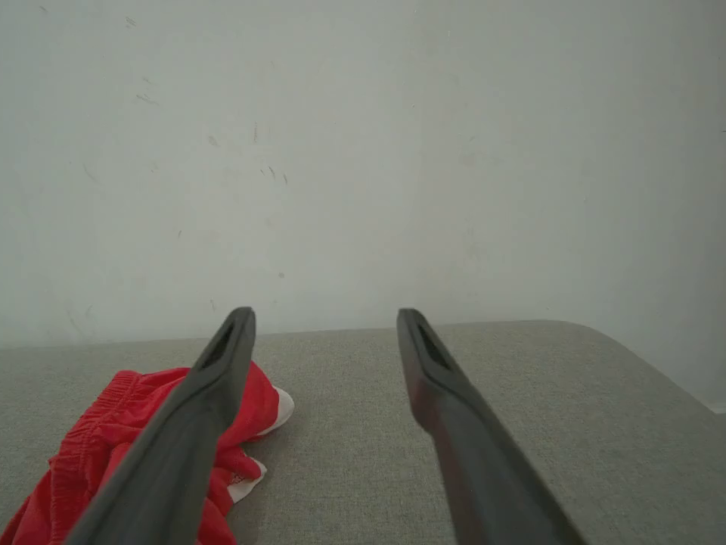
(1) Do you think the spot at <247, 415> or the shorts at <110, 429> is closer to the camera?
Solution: The shorts at <110, 429>.
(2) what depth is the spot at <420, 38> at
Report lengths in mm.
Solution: Looks like 482 mm.
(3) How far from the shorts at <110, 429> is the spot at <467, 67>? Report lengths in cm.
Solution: Straight line: 55.0 cm.
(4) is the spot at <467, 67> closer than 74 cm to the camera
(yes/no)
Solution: Yes.
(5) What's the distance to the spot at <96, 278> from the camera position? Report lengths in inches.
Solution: 23.2 in or so.
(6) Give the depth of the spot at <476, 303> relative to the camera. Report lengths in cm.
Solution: Roughly 64.3 cm from the viewpoint.
